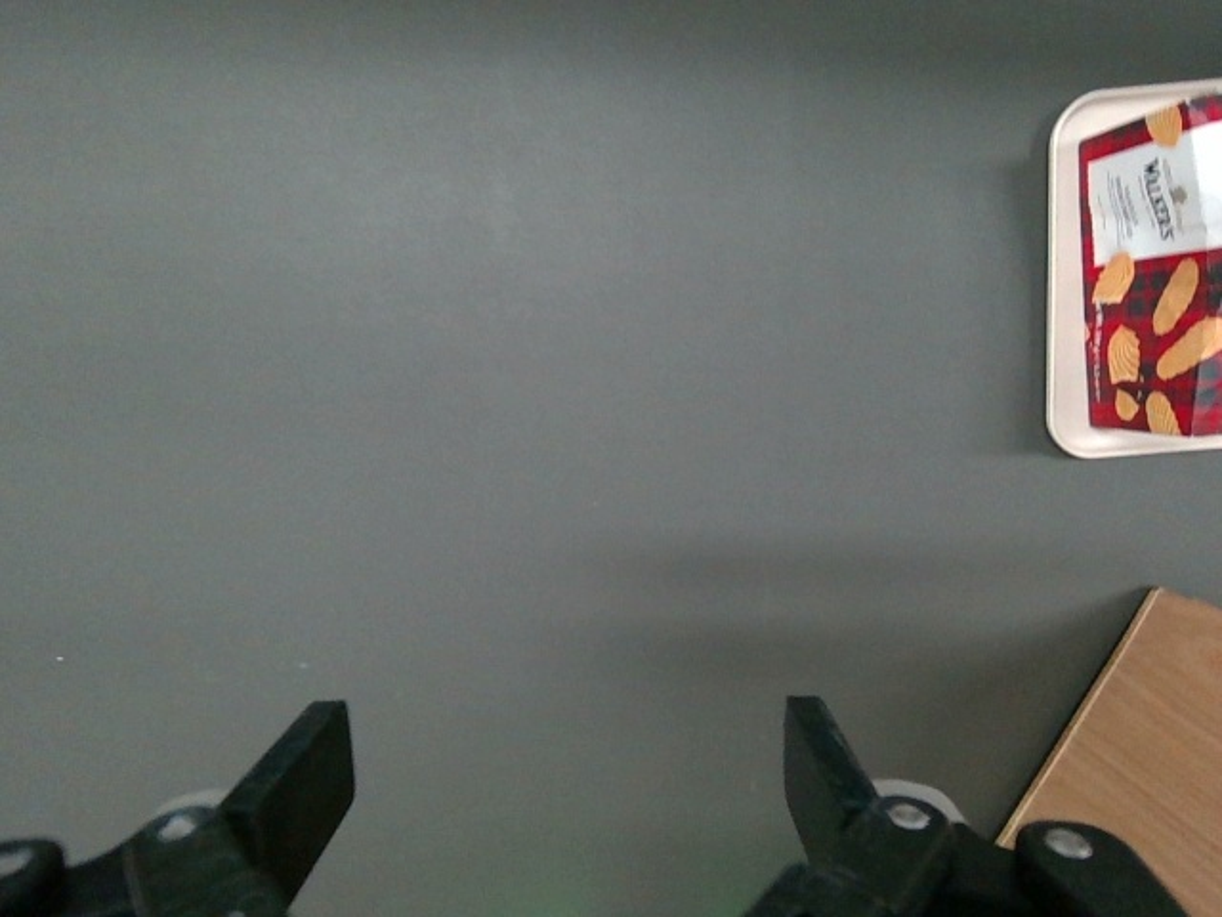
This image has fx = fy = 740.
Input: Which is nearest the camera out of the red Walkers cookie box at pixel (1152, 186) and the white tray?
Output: The red Walkers cookie box.
